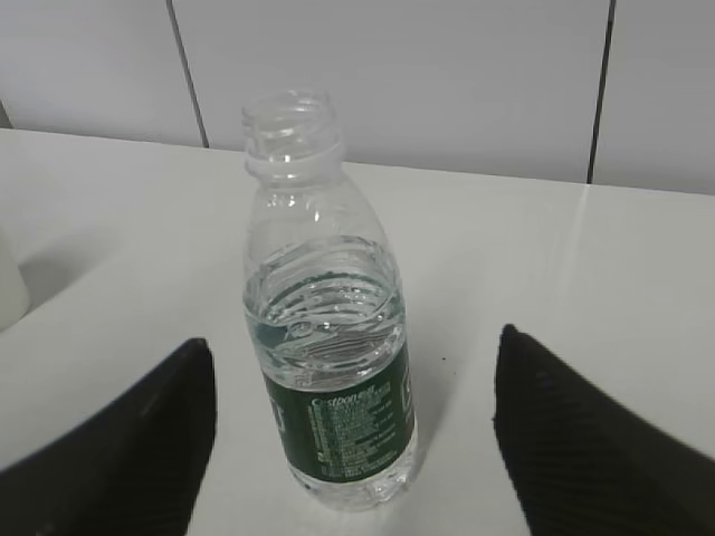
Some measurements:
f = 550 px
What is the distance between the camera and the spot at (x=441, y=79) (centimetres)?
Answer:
47.9 centimetres
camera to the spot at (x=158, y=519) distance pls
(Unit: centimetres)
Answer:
9.0 centimetres
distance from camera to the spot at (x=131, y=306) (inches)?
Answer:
15.4 inches
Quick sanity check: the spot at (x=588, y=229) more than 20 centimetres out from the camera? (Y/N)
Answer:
Y
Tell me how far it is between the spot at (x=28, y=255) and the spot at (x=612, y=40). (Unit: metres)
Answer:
0.496 metres
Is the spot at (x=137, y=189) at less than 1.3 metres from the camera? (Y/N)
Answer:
Y
